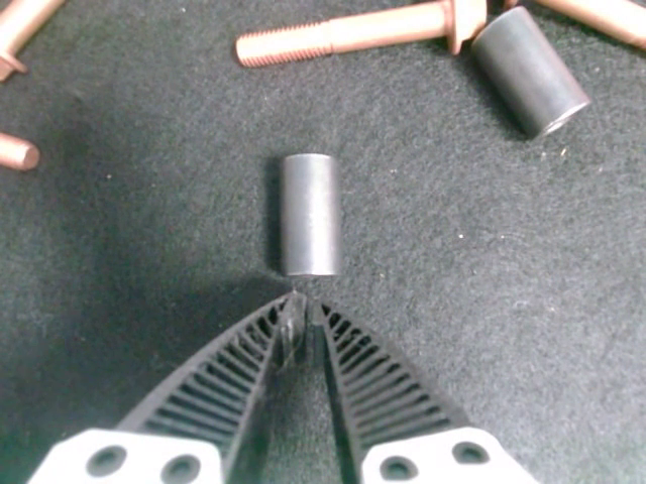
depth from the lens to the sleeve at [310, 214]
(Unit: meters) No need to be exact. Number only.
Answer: 0.13
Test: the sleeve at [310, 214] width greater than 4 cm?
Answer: no
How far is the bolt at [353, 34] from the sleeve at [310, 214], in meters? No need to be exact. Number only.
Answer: 0.06
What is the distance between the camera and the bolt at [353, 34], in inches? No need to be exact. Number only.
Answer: 6
